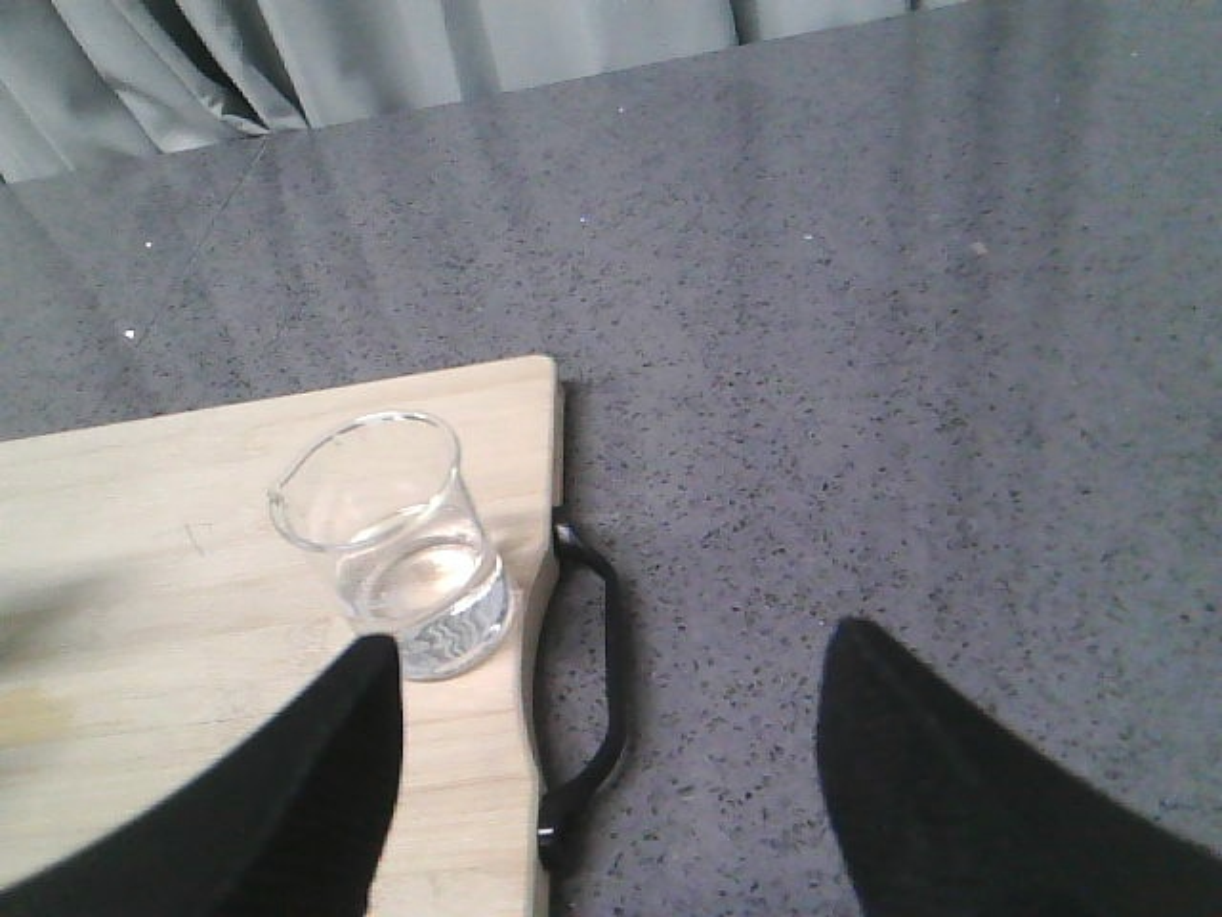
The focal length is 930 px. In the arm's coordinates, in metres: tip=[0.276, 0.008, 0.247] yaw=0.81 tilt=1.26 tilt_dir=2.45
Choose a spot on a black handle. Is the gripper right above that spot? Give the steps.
Black handle: pixel (566, 801)
Where the gripper would land: below the picture
Offset right in the picture: about -0.038 m
Offset up in the picture: about 0.052 m
Picture right, in the arm's axes = (cos(yaw), sin(yaw)) = (cos(0.81), sin(0.81)) = (0.689, 0.724)
Picture up, in the arm's axes = (-sin(yaw), cos(yaw)) = (-0.724, 0.689)
Move = offset right * picture right + offset up * picture up = -0.038 * (0.689, 0.724) + 0.052 * (-0.724, 0.689) = (-0.064, 0.008) m
New position = tip + move = (0.276, 0.008) + (-0.064, 0.008) = (0.212, 0.016) m
Distance to move = sqrt((-0.064)^2 + 0.008^2) = 0.064 m
Lined up (within 0.02 m)? 0.064 >= 0.02, so no
